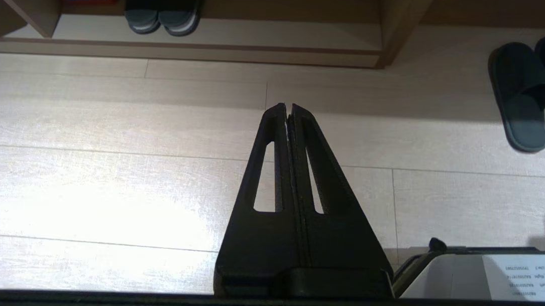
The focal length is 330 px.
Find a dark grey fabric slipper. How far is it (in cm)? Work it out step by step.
Location: (522, 81)
Endpoints: (511, 43), (541, 149)
Size in the image = sqrt((541 - 511)^2 + (149 - 43)^2) = 110 px
True size ≈ 26.0 cm
Distance from the camera = focal length * true size / size in the image = 330 * 26.0 / 110 = 78.0 cm
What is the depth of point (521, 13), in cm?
84.1
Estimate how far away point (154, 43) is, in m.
0.770
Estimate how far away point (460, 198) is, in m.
0.692
